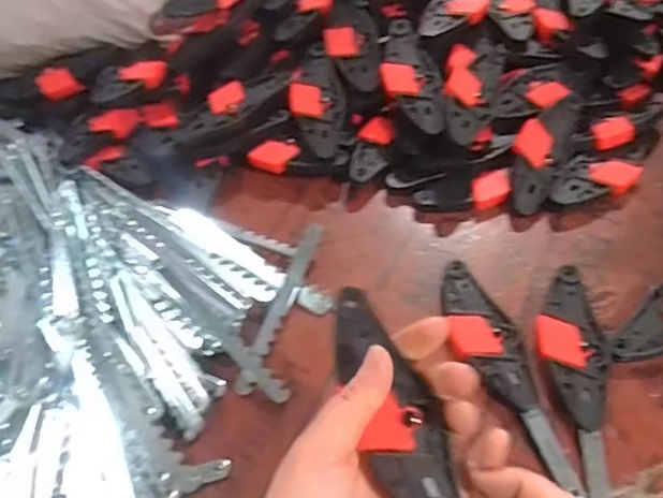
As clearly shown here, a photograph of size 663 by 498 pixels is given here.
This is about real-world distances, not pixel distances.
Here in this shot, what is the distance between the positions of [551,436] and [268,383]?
7.59 inches

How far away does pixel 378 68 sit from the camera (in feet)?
1.787

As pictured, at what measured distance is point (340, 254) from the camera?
0.490 meters

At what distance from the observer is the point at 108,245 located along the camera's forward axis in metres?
0.464

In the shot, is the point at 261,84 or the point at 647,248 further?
the point at 261,84

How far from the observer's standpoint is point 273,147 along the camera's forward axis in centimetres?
53.9

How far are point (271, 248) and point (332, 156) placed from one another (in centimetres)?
10.2

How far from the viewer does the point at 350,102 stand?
0.545m

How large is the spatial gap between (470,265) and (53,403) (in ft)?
1.058

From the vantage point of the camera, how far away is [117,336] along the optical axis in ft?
1.409

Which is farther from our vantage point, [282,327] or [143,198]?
[143,198]

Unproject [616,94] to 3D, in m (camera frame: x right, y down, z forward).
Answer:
(0.274, -0.148, 0.574)

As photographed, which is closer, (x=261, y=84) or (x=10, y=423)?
(x=10, y=423)

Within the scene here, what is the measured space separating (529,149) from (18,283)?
423 mm

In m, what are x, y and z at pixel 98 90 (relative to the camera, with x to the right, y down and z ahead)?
(-0.205, -0.139, 0.524)

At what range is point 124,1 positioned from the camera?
57.7 cm

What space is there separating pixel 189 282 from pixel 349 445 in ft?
0.758

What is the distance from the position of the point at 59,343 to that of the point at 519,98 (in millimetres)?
436

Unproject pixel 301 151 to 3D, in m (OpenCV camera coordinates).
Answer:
(-0.027, -0.088, 0.542)

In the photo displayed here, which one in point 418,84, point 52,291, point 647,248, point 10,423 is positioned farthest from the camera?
point 418,84

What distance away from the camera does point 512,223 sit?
19.89 inches

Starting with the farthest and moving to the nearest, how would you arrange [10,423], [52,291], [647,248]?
[647,248]
[52,291]
[10,423]

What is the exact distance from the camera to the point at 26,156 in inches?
19.46
